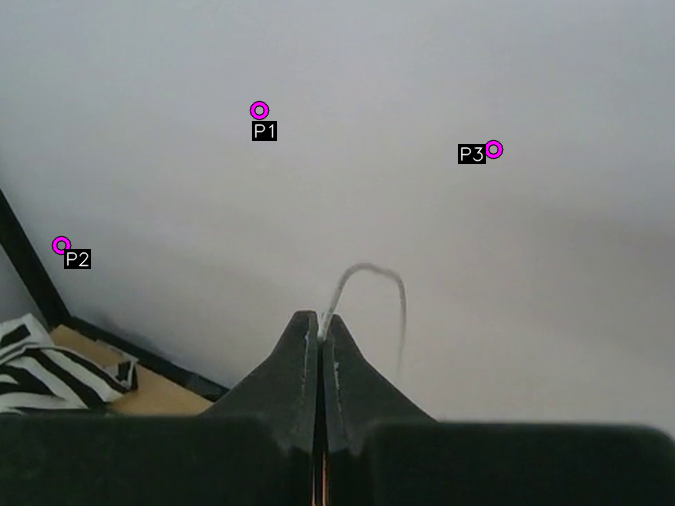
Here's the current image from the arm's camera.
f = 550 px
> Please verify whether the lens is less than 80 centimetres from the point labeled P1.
Yes
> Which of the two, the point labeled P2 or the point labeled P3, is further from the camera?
point labeled P2
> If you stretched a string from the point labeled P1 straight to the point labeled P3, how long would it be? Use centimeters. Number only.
18.8
